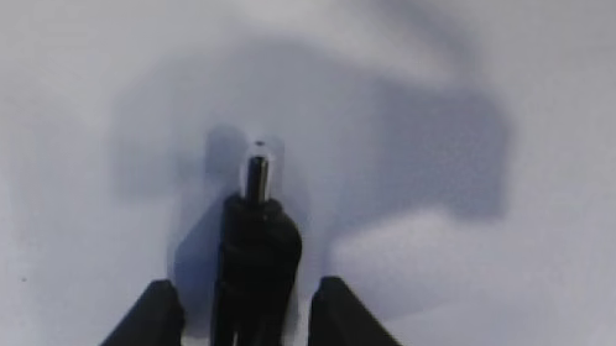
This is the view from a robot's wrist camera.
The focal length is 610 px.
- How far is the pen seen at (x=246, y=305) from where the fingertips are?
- 0.004 m
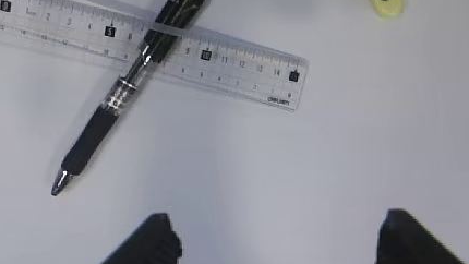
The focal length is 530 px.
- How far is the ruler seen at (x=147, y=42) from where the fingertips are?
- 0.185 m
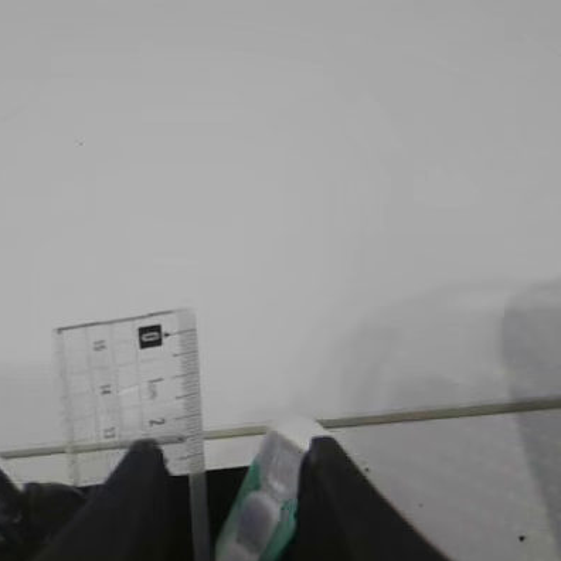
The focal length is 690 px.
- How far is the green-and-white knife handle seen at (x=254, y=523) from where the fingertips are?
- 0.038 m
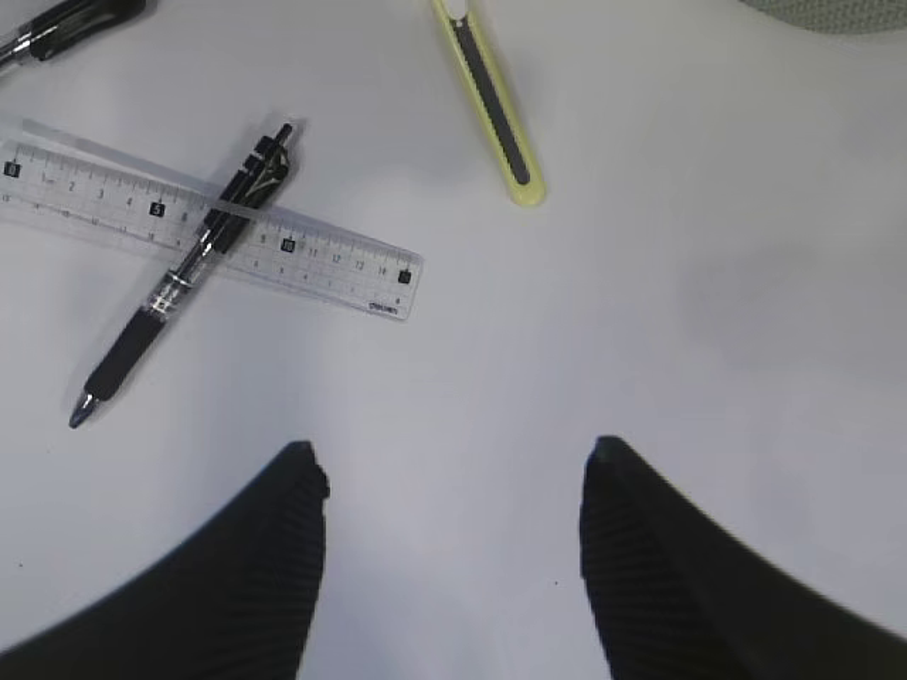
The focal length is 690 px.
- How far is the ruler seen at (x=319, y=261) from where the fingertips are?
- 0.183 m
